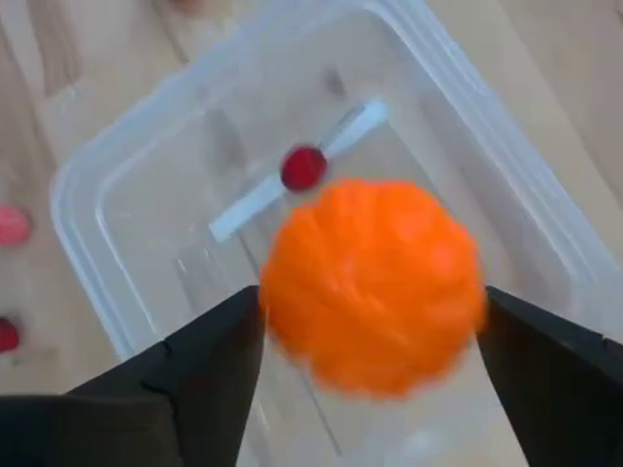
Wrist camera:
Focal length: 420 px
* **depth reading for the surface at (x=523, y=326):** 81 mm
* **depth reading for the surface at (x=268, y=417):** 227 mm
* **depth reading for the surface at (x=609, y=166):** 190 mm
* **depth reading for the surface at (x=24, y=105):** 278 mm
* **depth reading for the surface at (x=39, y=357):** 265 mm
